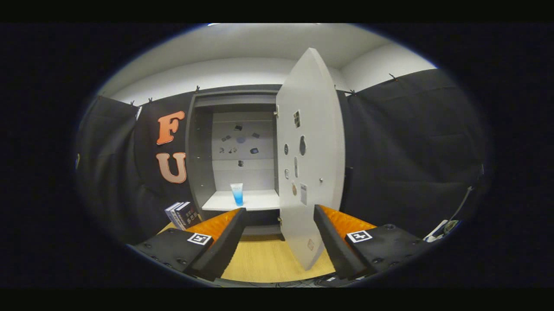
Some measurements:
Comparing point x=339, y=245 and point x=249, y=125, the more distant object is point x=249, y=125.
The real-world distance between point x=393, y=168 and point x=374, y=119 is approximately 20 inches.
The range from the camera to point x=180, y=124 is 36 inches.
The Euclidean distance from point x=180, y=124 to point x=263, y=108 measures 30 inches.
From the lens, point x=393, y=168 is about 34 inches away.
The camera sees point x=197, y=128 at a depth of 22 inches.
Seen from the camera, of point x=374, y=119 and point x=263, y=108 the further one is point x=374, y=119.
